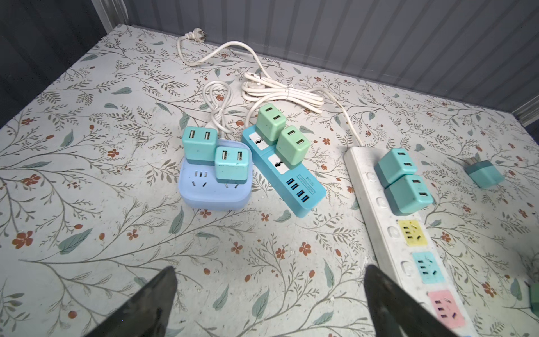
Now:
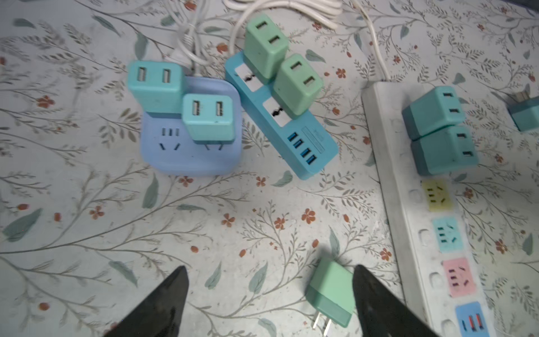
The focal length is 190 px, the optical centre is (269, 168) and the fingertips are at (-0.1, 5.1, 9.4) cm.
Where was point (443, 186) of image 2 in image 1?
[417, 225]
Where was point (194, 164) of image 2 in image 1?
[215, 197]
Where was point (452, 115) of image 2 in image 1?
[406, 167]
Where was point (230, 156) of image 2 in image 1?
[243, 193]
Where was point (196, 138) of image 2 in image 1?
[220, 177]
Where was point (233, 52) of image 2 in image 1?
[248, 126]
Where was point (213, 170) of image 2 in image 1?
[229, 202]
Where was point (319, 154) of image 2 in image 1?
[311, 195]
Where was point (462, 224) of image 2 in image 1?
[440, 260]
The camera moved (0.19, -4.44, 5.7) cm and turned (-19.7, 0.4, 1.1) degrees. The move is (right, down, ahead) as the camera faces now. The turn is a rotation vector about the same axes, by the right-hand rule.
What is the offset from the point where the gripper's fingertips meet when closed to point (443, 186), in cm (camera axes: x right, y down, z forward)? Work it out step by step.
Same point in image 1: (417, 225)
Lens distortion: small
Without the rotation = (417, 225) rotated by (19.7, -0.4, -1.1) degrees = (410, 155)
Parallax in x = 410 - 443 = -33 px
Pixels from centre = 410 - 269 = 141 px
Depth = (focal length * move right - pixels from centre * move ahead) / parallax = (190 * 0.19 - 141 * 5.7) / (-33) = (36.1 - 803.7) / (-33) = -767.6 / (-33) = 23.3 cm
Right of the camera ≈ 21.5 cm
Down from the camera ≈ 2.0 cm
Offset = (right, down, depth) - fingertips = (21.5, 2.0, 23.3) - (-0.1, 5.1, 9.4) = (21.6, -3.1, 13.9) cm
Between the fingers? no
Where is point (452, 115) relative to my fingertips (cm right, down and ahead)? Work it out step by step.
Same point in image 1: (406, 167)
Lens distortion: small
Without the rotation = (406, 167) rotated by (19.7, -0.4, -1.1) degrees = (412, 96)
Parallax in x = 412 - 452 = -40 px
Pixels from centre = 412 - 269 = 143 px
Depth = (focal length * move right - pixels from centre * move ahead) / parallax = (190 * 0.19 - 143 * 5.7) / (-40) = (36.1 - 815.1) / (-40) = -779 / (-40) = 19.5 cm
Right of the camera ≈ 18.8 cm
Down from the camera ≈ -5.1 cm
Offset = (right, down, depth) - fingertips = (18.8, -5.1, 19.5) - (-0.1, 5.1, 9.4) = (18.9, -10.2, 10.1) cm
Between the fingers? no
